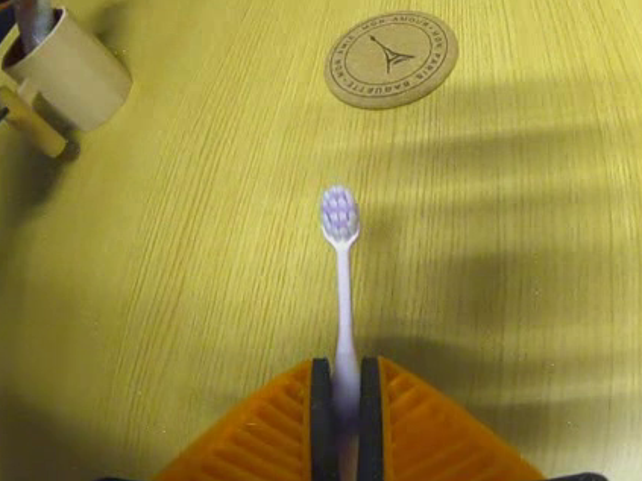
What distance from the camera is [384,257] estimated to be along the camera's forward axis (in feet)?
0.811

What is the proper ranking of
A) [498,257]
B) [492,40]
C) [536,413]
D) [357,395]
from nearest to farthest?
[357,395] < [536,413] < [498,257] < [492,40]

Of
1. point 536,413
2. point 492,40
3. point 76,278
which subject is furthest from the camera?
point 76,278

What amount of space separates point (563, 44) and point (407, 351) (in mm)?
224

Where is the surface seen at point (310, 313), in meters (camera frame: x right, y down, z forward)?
(-0.005, 0.043, 0.250)

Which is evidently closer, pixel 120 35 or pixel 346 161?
pixel 346 161

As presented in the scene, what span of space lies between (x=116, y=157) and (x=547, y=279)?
323 millimetres

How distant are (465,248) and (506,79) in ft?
0.395

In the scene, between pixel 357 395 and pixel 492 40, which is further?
pixel 492 40

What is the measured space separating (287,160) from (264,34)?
0.148 meters

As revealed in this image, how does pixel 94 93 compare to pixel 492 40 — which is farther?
pixel 94 93

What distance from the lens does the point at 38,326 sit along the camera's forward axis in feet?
1.049

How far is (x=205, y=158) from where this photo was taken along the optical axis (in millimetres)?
323

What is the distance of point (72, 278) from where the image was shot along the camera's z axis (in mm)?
325

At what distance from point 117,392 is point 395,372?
20.6cm

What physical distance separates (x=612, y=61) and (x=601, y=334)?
180mm

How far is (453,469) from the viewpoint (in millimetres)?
93

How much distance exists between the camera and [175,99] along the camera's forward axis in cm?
36.4

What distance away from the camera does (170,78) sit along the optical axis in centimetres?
38.0

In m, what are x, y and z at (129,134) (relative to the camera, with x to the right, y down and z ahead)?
(-0.156, -0.093, 0.368)

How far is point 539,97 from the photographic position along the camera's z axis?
0.248 m

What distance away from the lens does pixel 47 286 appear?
1.089 feet

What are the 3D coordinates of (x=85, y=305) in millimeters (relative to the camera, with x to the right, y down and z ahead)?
(-161, 57, 310)
